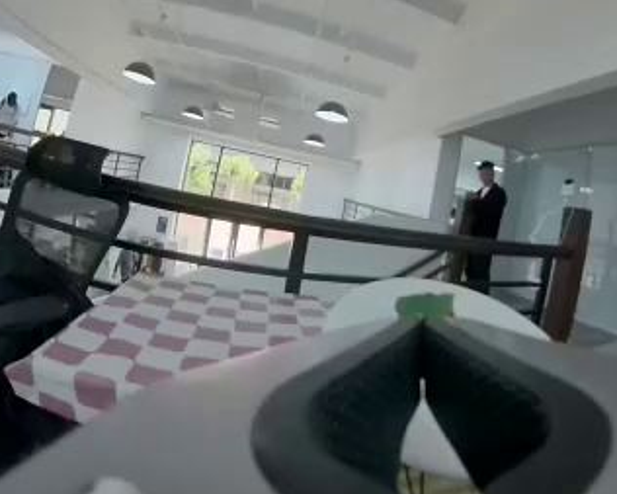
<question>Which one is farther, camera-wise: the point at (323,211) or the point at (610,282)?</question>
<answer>point at (323,211)</answer>
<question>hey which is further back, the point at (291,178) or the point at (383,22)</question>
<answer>point at (291,178)</answer>
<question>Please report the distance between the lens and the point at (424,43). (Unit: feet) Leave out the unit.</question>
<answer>11.3</answer>
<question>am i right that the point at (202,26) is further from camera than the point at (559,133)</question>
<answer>yes</answer>
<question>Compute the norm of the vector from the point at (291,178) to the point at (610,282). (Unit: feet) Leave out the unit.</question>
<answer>18.9</answer>
